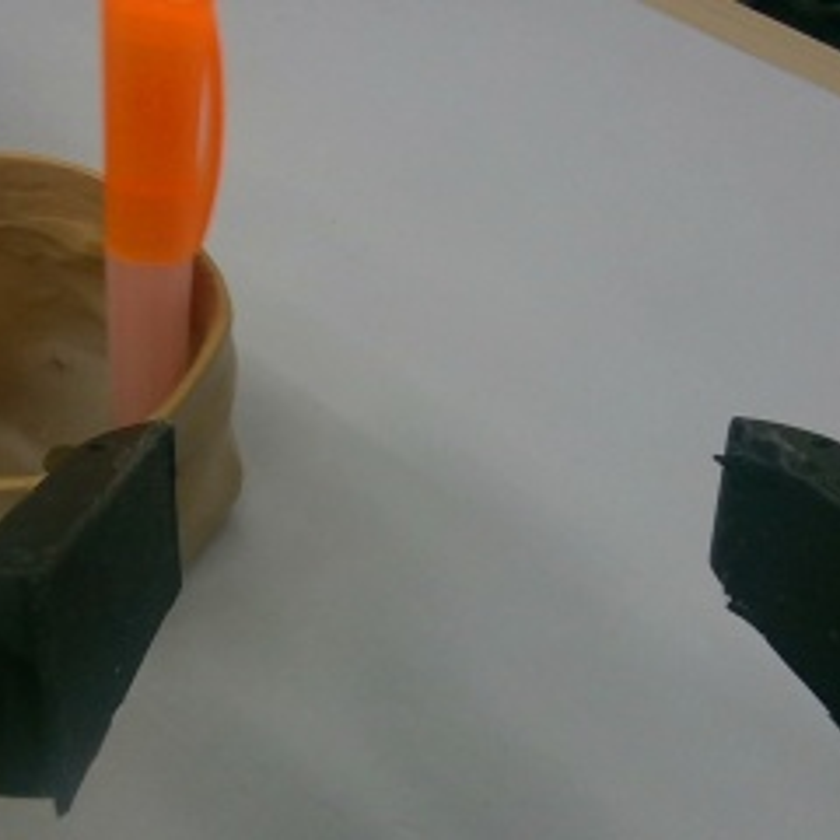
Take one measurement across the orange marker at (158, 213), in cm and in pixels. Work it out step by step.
Real size ≈ 1.6 cm
Edges: (106, 213), (211, 213)
Size in pixels = 211 - 106 = 105 px
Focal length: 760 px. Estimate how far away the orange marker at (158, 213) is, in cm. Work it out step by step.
Depth = focal length * real size / size in pixels = 760 * 1.6 / 105 = 11.6 cm
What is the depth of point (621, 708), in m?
0.181
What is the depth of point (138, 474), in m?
0.084
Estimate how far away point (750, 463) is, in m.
0.089
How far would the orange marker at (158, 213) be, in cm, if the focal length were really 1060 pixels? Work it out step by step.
Depth = focal length * real size / size in pixels = 1060 * 1.6 / 105 = 16.2 cm
